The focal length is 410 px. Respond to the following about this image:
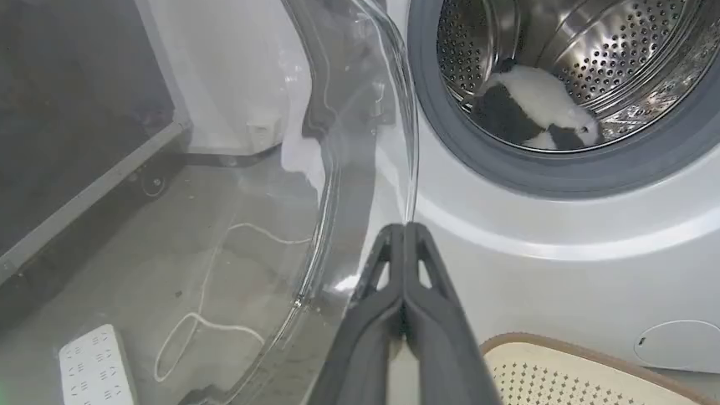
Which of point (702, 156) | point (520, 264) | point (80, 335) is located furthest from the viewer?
point (80, 335)

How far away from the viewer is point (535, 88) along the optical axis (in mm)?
596

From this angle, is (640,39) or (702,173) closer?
(702,173)

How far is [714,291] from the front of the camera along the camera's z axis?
0.44 metres

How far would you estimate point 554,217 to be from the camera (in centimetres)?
46.5

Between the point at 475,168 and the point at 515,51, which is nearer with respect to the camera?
the point at 475,168

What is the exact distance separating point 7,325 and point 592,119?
3.832ft

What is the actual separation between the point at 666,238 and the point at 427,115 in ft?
1.01

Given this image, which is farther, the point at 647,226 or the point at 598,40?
the point at 598,40

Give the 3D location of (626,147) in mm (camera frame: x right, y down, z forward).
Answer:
(307, -63, 437)

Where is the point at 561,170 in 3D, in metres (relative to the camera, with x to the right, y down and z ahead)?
(0.235, -0.038, 0.455)

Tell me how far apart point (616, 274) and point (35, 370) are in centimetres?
97.0

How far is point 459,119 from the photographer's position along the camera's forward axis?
1.432 feet

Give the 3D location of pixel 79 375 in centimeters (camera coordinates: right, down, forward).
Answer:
(-46.9, 29.0, 71.7)

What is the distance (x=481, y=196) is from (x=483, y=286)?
0.14m

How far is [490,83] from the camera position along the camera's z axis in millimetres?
619

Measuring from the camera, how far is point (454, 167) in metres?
0.47

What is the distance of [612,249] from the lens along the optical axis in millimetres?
455

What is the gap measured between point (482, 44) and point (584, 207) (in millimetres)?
385

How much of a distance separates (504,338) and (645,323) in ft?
0.66

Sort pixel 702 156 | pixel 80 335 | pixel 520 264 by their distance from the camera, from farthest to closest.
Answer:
pixel 80 335 → pixel 520 264 → pixel 702 156

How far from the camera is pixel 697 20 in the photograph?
523mm

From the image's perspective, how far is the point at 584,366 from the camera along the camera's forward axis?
0.46m
